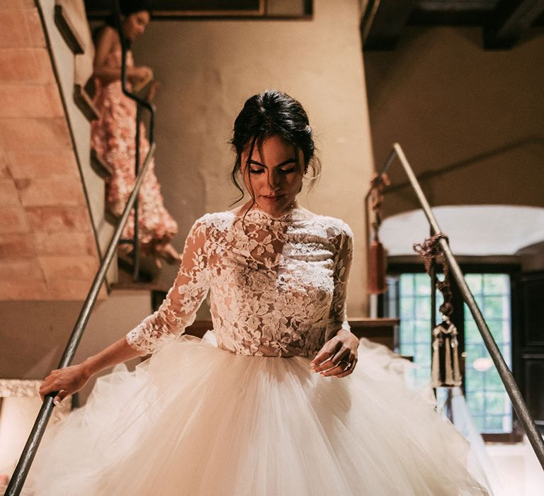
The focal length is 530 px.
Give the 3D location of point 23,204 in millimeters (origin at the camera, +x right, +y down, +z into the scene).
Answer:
(-1230, -215, 2594)

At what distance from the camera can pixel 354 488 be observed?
1110 millimetres

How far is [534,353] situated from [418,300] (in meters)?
1.36

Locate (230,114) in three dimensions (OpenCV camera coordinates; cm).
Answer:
(-34, -108, 425)

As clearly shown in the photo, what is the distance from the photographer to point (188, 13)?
14.2 feet

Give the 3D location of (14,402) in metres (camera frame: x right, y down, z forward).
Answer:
(-1.34, 0.80, 2.72)

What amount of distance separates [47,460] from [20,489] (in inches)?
8.0

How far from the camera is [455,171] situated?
4461 mm

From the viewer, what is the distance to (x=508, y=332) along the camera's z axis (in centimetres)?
631

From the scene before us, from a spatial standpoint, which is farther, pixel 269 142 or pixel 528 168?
pixel 528 168

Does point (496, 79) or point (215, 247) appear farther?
point (496, 79)

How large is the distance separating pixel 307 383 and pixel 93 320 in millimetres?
1713

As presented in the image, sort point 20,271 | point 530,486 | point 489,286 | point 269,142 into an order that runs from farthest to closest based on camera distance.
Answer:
point 489,286
point 530,486
point 20,271
point 269,142

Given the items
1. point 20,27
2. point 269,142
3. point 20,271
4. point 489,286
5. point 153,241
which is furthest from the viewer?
point 489,286

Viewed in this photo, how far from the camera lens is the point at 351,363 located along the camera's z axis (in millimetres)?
1325

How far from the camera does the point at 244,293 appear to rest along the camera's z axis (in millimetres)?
1476

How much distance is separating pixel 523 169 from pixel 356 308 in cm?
196

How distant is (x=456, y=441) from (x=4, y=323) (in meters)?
2.37

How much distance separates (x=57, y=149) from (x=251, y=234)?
140 centimetres

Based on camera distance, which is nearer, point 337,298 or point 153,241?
point 337,298

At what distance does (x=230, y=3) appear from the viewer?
4367 mm

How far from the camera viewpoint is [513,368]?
20.1 feet

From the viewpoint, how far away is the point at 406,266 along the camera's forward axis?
6.17 m
